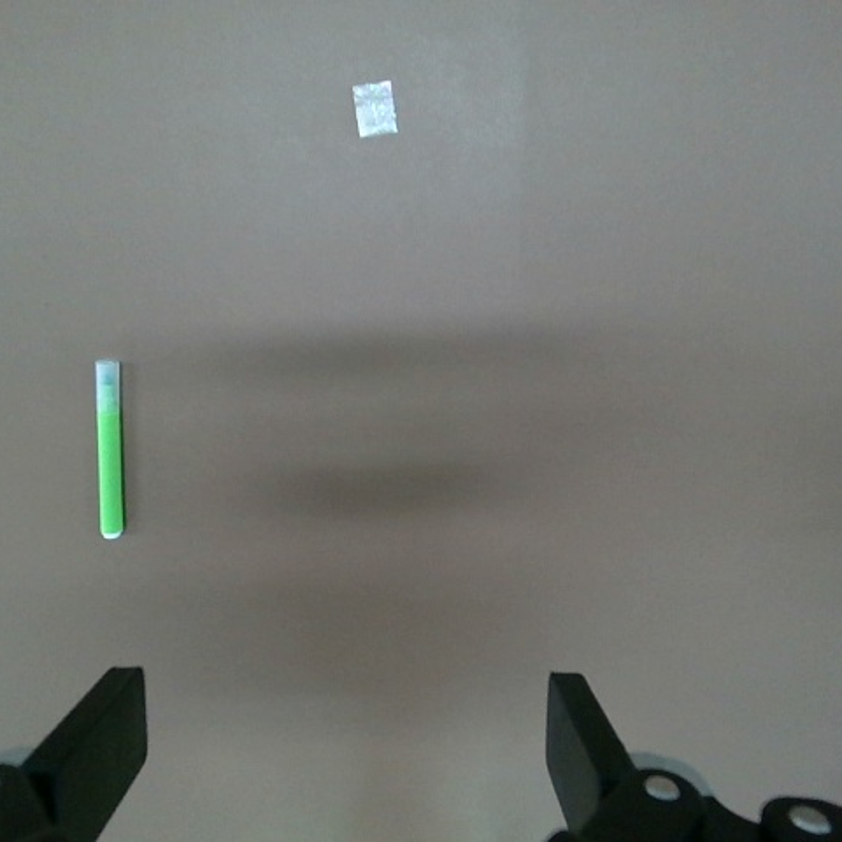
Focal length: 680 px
The off-center distance of the green pen from the gripper centerline is 189 mm to the left.
Along the gripper's pointing direction, the small pale scrap @ [376, 114] lies ahead of the fingertips by 271 mm.
Ignoring sideways offset, the green pen is ahead of the fingertips along the gripper's pointing direction by 318 mm.
To bring the jaws onto the small pale scrap @ [376, 114] vertically in the wrist view, the gripper should travel 231 mm up.
